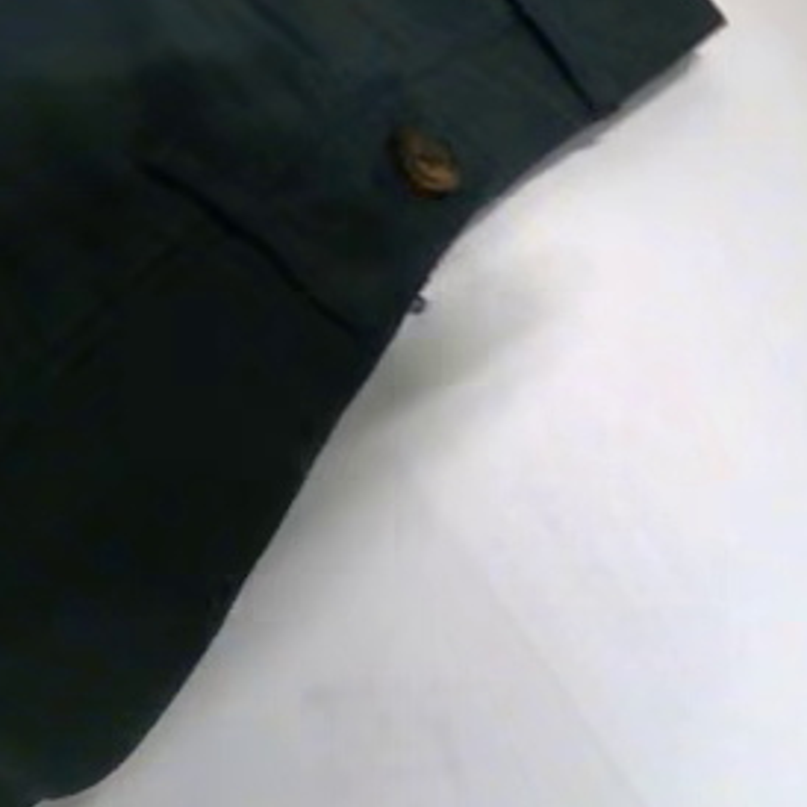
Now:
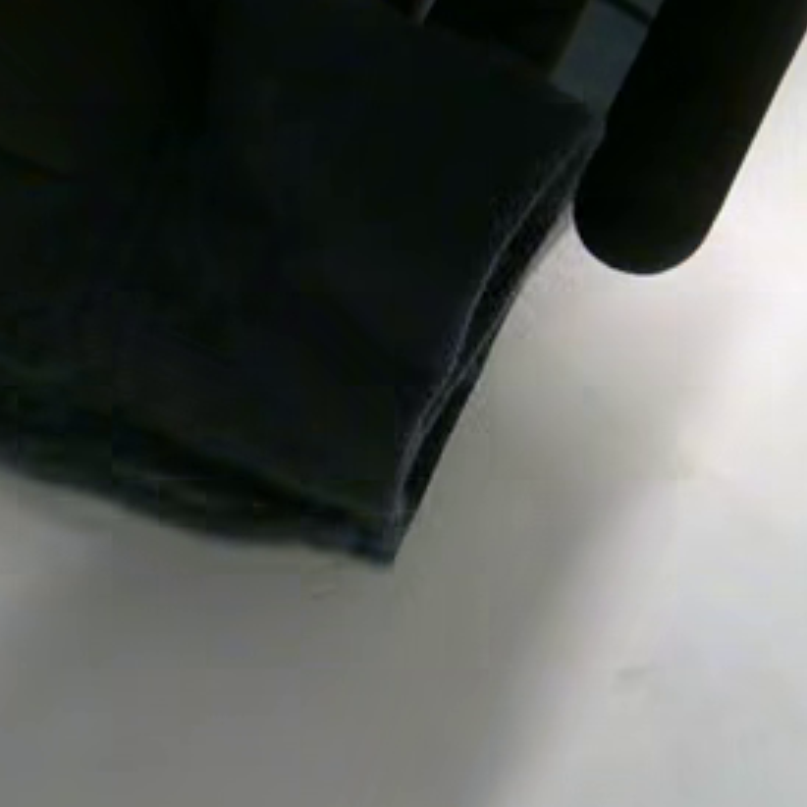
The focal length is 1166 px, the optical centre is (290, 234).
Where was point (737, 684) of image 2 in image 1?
[406, 721]
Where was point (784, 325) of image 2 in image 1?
[560, 418]
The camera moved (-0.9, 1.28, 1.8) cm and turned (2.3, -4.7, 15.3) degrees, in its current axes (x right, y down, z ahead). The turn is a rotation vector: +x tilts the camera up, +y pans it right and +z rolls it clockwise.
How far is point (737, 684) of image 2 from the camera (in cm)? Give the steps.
Same point in image 1: (406, 721)
Lens distortion: small
Without the rotation = (406, 721) rotated by (-2.3, 4.7, -15.3) degrees = (641, 722)
Shift in x = 641 - 737 = -96 px
Pixels from centre = 641 - 290 = 351 px
Depth = (focal length * move right - pixels from centre * move ahead) / shift = (1166 * (-0.9) - 351 * 1.8) / (-96) = (-1049.4 - 631.8) / (-96) = -1681.2 / (-96) = 17.5 cm
